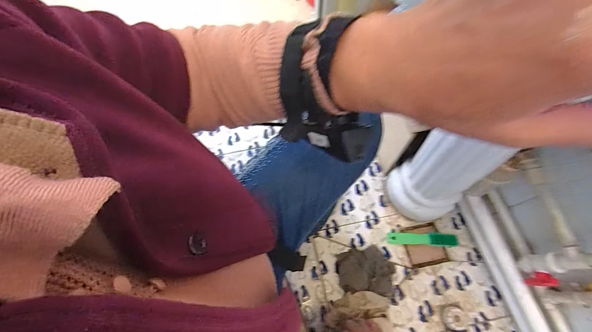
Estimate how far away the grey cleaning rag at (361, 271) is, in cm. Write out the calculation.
Edge pixels: (335, 271), (395, 271)
Real size parallel to the image plane ≈ 15.5 cm
Apparent size = 395 − 335 = 60 px
Focal length ≈ 270 px
Distance from the camera = focal length × real size / apparent size = 270 × 15.5 / 60 = 69.8 cm
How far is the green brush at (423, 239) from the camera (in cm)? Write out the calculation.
Edge pixels: (386, 237), (458, 240)
Real size parallel to the image plane ≈ 20.1 cm
Apparent size = √((458 − 386)² + (240 − 237)²) = 72 px
Distance from the camera = focal length × real size / apparent size = 270 × 20.1 / 72 = 75.4 cm
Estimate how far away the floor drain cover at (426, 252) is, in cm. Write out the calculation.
Edge pixels: (418, 225), (429, 265)
Real size parallel to the image plane ≈ 11.8 cm
Apparent size = √((429 − 418)² + (265 − 225)²) = 41 px
Distance from the camera = focal length × real size / apparent size = 270 × 11.8 / 41 = 77.7 cm
